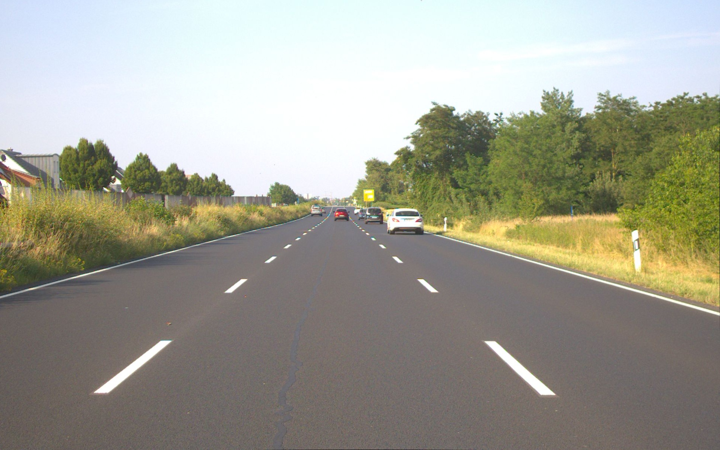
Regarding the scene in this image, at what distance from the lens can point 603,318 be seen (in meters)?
17.3

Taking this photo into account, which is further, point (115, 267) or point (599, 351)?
point (115, 267)

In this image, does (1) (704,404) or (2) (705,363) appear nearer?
(1) (704,404)

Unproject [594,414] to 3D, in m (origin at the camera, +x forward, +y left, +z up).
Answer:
(9.43, -1.74, -1.42)

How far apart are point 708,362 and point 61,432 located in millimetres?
6806

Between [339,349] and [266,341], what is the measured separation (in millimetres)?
1217

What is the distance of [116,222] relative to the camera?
3463 cm

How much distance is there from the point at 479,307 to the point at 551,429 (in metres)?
10.3

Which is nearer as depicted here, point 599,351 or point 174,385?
point 174,385

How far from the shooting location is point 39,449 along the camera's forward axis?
8052 mm

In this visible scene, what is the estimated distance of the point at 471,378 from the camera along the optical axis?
1148 centimetres

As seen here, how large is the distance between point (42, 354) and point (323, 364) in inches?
114

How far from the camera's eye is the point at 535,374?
11683mm

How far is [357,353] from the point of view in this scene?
13.2m

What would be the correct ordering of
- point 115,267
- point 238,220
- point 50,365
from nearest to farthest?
point 50,365, point 115,267, point 238,220

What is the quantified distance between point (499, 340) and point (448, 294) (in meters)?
7.22

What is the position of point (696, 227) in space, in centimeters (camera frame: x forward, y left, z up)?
(4190, -1105, -22)

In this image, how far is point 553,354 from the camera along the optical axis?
13.2 m

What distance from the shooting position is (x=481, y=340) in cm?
1462

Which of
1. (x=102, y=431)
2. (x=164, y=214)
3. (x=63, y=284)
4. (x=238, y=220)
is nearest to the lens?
(x=102, y=431)

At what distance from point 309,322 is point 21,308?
15.5ft

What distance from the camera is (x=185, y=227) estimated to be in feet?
155

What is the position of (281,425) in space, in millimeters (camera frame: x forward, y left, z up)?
(9028, 537, -1427)
